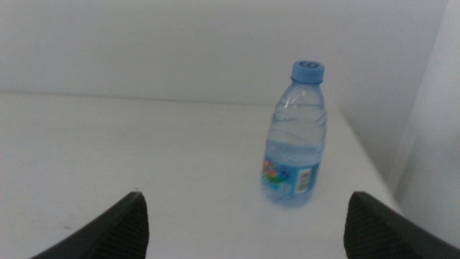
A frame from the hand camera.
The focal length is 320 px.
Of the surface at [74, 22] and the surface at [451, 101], the surface at [451, 101] is lower.
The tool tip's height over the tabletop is 16.8 cm.
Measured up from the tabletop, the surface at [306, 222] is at 0.0 cm.
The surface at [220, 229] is 0.0 cm above the tabletop.
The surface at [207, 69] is 6.9 cm above the tabletop.
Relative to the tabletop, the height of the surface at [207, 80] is 4.8 cm.
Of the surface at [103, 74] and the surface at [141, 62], the surface at [141, 62] is higher.
